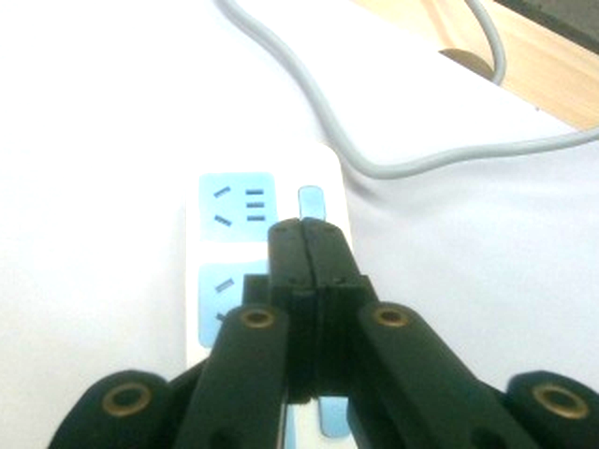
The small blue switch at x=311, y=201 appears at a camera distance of 18 centimeters.
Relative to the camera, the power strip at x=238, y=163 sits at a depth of 19 centimeters.
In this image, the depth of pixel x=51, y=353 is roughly 17 centimeters.
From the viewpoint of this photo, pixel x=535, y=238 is 23 centimeters away.
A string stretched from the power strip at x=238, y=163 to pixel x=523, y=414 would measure 15 centimeters.
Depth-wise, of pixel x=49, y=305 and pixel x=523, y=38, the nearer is pixel x=49, y=305.
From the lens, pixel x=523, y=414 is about 6 centimeters away.
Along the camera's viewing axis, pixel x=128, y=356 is 18 centimeters out.
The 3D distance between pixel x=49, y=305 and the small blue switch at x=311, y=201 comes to 13 centimeters.
